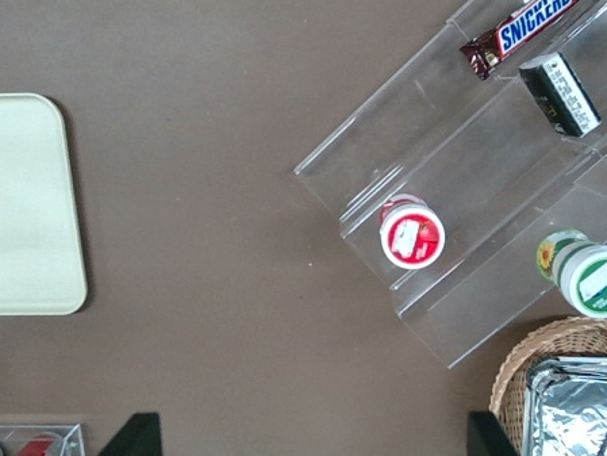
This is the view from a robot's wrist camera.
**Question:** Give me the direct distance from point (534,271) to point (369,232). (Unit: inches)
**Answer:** It comes to 7.1 in.

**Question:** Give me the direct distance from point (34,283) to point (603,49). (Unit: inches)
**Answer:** It comes to 27.4 in.

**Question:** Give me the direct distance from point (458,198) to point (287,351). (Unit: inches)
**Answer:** It comes to 11.0 in.

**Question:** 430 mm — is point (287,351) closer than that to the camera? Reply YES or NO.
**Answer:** NO

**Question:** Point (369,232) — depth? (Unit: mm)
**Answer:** Approximately 601 mm.

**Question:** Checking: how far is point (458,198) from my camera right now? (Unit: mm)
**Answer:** It's about 598 mm away.

